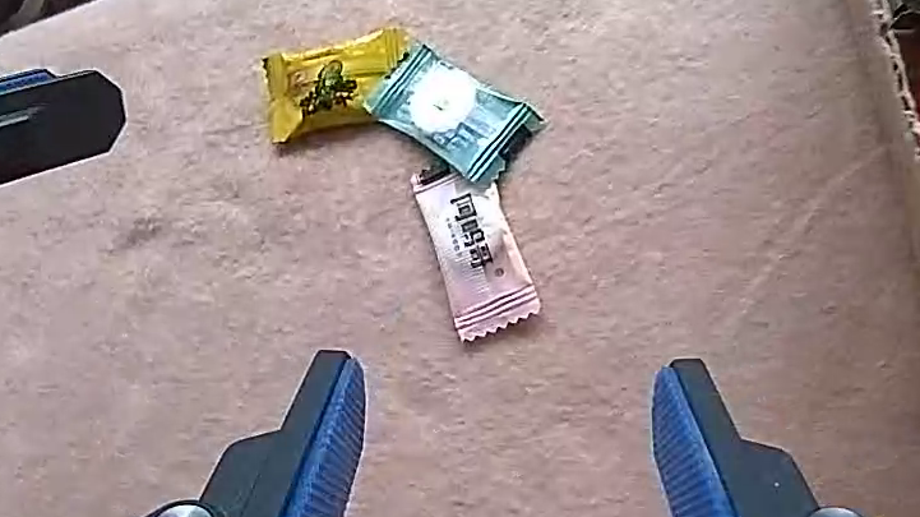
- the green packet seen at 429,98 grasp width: 0.9 inches.
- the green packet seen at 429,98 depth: 8.6 inches.
